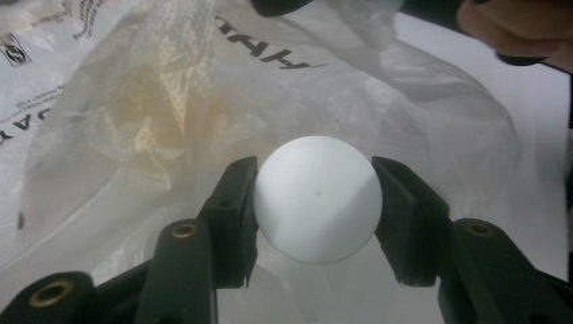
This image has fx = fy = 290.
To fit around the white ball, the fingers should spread 3 cm.
